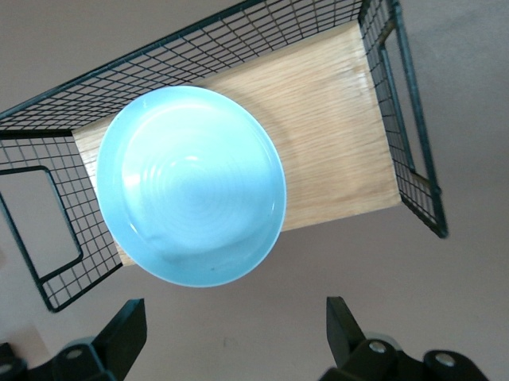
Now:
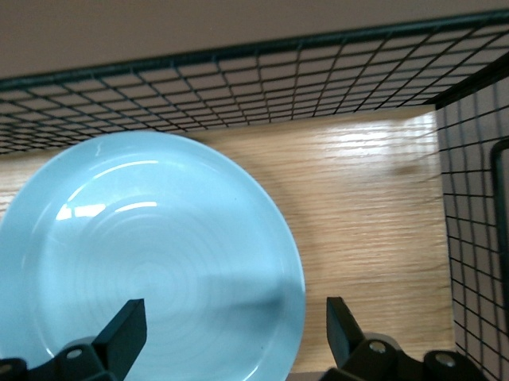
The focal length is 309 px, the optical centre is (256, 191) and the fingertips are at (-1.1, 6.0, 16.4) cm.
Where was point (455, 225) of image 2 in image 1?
[384, 106]
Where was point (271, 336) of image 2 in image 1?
[271, 207]
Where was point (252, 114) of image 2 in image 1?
[226, 60]
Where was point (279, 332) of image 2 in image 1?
[275, 204]
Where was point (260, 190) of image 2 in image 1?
[244, 111]
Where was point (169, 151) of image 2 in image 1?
[184, 97]
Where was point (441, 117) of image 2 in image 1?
[362, 27]
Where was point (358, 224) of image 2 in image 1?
[316, 120]
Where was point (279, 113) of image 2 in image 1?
[244, 54]
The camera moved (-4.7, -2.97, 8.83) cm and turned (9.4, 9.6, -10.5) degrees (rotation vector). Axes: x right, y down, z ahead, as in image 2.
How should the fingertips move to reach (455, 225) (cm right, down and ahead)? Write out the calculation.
In image 1: (384, 106)
Lens distortion: small
With the camera's turn undone = (384, 106) rotated by (-9.4, -9.6, 10.5) degrees = (332, 180)
Disparity in x = 332 - 455 = -123 px
Pixels from centre = 332 - 256 = 76 px
Depth = (focal length * move right - pixels from centre * move ahead) / disparity = (309 * (-4.7) - 76 * 8.83) / (-123) = (-1452.3 - 671.08) / (-123) = -2123.38 / (-123) = 17.3 cm
Right of the camera = (x - centre x) * depth / focal length = (455 - 256) * 17.3 / 309 = 11.1 cm
Down from the camera = (y - centre y) * depth / focal length = (225 - 191) * 17.3 / 309 = 1.9 cm
Offset = (right, down, depth) - fingertips = (11.1, 1.9, 17.3) - (-1.1, 6.0, 16.4) = (12.2, -4.1, 0.9) cm
Between the fingers? no
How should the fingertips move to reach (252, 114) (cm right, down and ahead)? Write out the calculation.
In image 1: (226, 60)
Lens distortion: small
With the camera's turn undone = (226, 60) rotated by (-9.4, -9.6, 10.5) degrees = (195, 106)
Disparity in x = 195 - 252 = -57 px
Pixels from centre = 195 - 256 = -61 px
Depth = (focal length * move right - pixels from centre * move ahead) / disparity = (309 * (-4.7) - (-61) * 8.83) / (-57) = (-1452.3 - (-538.63)) / (-57) = -913.67 / (-57) = 16.0 cm
Right of the camera = (x - centre x) * depth / focal length = (252 - 256) * 16.0 / 309 = -0.2 cm
Down from the camera = (y - centre y) * depth / focal length = (114 - 191) * 16.0 / 309 = -4.0 cm
Offset = (right, down, depth) - fingertips = (-0.2, -4.0, 16.0) - (-1.1, 6.0, 16.4) = (0.9, -10.0, -0.4) cm
Between the fingers? no
